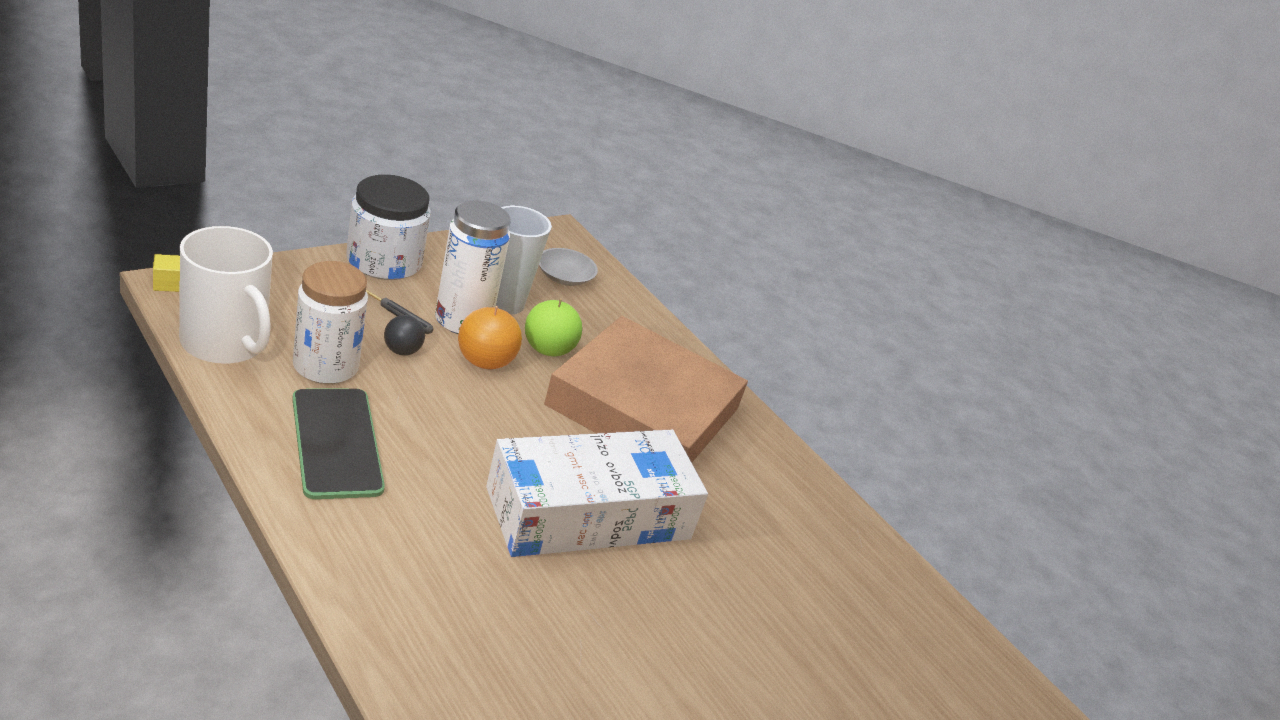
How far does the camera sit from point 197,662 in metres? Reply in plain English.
Point 197,662 is at a depth of 1.63 metres.
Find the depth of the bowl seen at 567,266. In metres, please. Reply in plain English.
The distance from the camera to the bowl seen at 567,266 is 1.41 metres.
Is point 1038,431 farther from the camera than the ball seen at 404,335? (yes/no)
yes
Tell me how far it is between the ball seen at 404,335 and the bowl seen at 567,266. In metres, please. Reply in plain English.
The segment joining the ball seen at 404,335 and the bowl seen at 567,266 has a length of 0.30 metres.
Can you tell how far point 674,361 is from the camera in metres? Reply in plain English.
The camera sees point 674,361 at a depth of 1.23 metres.
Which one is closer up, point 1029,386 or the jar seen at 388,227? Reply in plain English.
Comparing point 1029,386 with the jar seen at 388,227, the nearer to the camera is the jar seen at 388,227.
